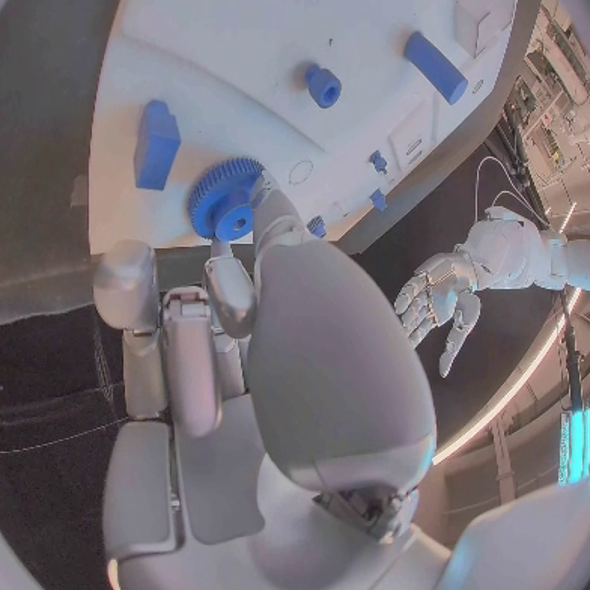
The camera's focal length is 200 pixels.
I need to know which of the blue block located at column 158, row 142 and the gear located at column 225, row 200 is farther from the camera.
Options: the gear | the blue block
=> the gear
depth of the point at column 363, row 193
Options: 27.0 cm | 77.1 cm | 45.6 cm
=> 27.0 cm
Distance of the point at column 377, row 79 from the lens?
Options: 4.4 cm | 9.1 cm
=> 9.1 cm
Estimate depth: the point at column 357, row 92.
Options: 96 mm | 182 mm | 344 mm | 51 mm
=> 96 mm
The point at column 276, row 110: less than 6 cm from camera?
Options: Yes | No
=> No
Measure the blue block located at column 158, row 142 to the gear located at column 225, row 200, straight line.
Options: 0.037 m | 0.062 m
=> 0.062 m
